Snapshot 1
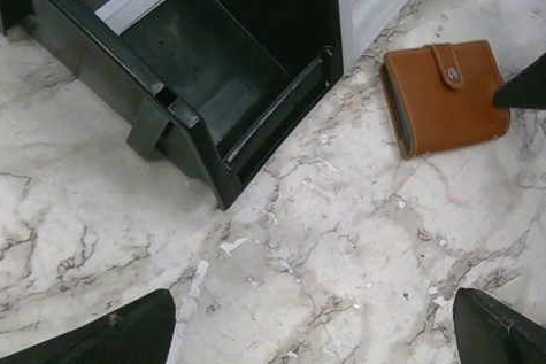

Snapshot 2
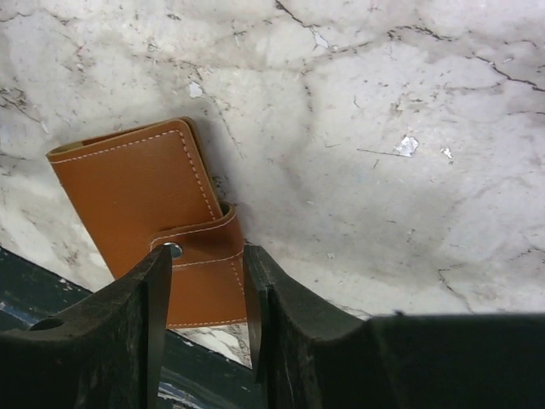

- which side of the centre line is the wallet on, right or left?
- Left.
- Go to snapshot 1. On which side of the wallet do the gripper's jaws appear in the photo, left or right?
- Left.
